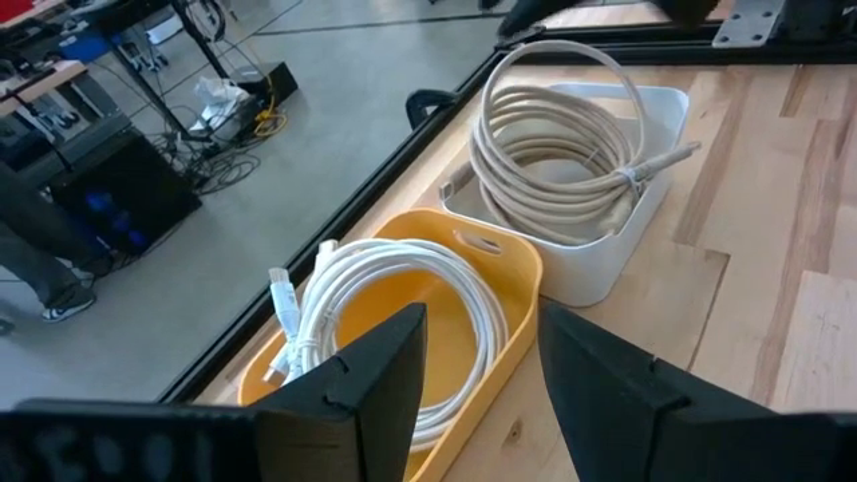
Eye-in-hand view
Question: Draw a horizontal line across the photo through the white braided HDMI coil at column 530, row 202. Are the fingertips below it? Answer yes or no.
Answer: Yes.

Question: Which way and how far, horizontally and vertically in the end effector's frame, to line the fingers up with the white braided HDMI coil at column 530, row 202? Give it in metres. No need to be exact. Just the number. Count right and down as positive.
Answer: 0.07, 0.03

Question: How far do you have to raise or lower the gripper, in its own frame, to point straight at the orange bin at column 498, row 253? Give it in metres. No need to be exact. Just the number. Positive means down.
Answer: 0.07

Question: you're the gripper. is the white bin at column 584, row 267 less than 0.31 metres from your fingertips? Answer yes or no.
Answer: Yes.

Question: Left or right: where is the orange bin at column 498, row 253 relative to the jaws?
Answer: right

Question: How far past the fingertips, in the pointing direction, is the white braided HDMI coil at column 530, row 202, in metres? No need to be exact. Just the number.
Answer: 0.23

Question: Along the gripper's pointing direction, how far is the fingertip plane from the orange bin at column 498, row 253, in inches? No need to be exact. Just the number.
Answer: 8

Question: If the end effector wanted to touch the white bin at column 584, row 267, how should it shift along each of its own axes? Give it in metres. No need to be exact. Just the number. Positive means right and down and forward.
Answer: 0.10, 0.07, 0.20

